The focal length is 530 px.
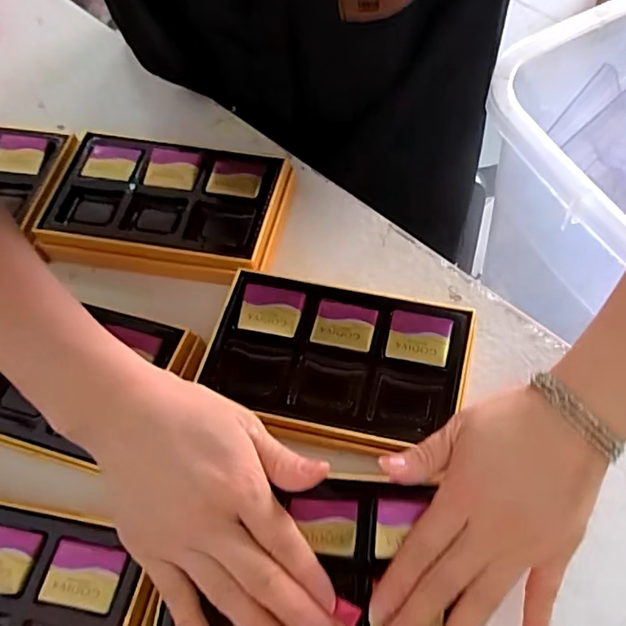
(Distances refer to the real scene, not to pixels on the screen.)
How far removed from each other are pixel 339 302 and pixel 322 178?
143mm

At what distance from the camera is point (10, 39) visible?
1.972 ft

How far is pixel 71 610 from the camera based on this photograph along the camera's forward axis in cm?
27.7

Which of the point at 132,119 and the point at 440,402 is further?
the point at 132,119

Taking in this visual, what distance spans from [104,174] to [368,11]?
22.5 centimetres

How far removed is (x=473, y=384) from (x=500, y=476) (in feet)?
0.341

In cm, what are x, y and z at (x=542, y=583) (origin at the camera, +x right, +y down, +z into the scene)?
(11.8, 14.0, 24.8)

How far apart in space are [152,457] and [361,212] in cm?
25.8

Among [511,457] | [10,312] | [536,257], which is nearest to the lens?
[511,457]

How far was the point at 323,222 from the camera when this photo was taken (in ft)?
1.423

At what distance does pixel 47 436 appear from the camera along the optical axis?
0.337 metres

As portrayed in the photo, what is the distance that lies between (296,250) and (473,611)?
0.282 m

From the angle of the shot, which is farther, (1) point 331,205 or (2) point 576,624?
(1) point 331,205

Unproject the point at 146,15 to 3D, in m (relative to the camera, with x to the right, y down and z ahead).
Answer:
(-0.129, -0.234, 0.480)

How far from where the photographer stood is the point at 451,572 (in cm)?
24.7

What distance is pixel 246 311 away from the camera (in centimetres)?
35.7

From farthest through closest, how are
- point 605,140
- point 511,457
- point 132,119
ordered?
point 605,140 > point 132,119 > point 511,457

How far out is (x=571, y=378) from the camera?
0.256 metres

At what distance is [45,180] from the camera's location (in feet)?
1.438

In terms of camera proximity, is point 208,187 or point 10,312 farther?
point 208,187

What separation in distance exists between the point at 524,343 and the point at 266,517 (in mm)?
214

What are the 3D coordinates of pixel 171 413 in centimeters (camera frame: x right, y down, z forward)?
(-6.7, 5.0, 26.6)

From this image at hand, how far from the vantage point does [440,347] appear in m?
0.328
